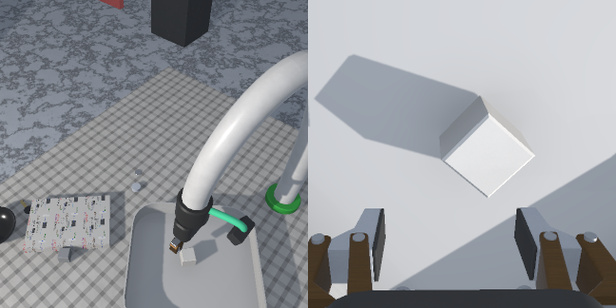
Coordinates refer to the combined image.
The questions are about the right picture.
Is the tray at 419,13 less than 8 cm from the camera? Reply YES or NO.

NO.

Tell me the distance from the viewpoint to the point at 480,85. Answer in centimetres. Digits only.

19.4

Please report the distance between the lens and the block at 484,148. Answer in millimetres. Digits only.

174

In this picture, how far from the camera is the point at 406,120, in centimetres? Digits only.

19.9

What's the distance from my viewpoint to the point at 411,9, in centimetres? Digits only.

17.5

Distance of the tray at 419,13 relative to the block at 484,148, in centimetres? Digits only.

7.2

